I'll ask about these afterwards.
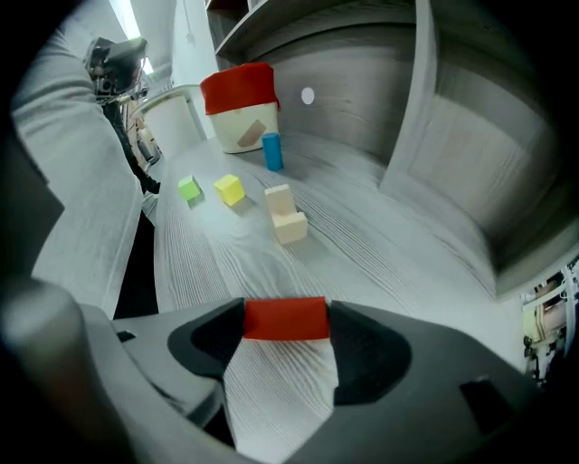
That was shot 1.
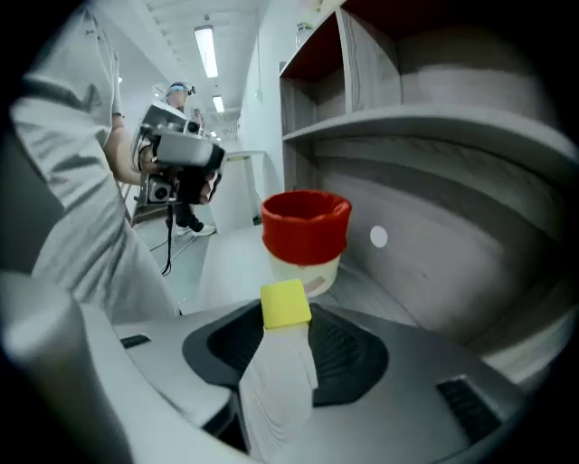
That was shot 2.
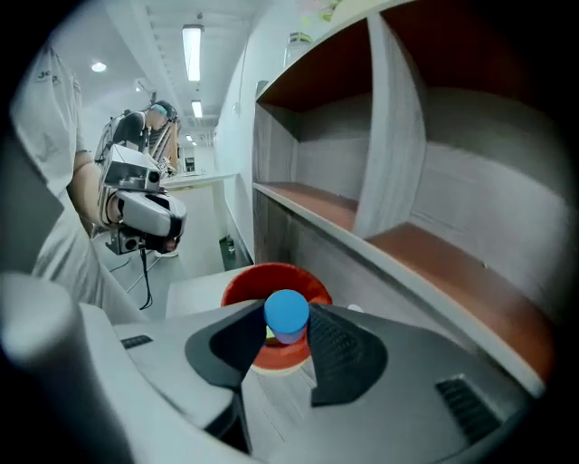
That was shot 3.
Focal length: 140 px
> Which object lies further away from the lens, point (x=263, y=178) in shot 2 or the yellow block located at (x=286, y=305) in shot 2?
point (x=263, y=178) in shot 2
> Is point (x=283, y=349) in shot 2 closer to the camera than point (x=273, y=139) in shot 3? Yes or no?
yes
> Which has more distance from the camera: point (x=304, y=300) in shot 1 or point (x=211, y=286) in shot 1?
point (x=211, y=286) in shot 1
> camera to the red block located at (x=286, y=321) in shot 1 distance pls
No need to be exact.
0.09 m
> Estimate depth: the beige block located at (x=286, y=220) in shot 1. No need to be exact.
0.13 m
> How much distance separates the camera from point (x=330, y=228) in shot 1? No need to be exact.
0.15 m
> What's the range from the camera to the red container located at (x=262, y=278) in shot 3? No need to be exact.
0.29 m
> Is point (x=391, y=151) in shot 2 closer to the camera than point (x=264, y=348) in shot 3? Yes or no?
no
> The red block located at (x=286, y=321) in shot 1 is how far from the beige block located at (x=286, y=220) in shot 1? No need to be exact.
0.09 m
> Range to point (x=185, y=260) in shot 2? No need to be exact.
1.07 m
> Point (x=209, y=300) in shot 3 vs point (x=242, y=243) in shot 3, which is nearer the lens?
point (x=209, y=300) in shot 3
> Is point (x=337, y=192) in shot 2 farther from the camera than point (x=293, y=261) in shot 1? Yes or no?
yes
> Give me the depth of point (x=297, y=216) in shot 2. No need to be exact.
0.38 m
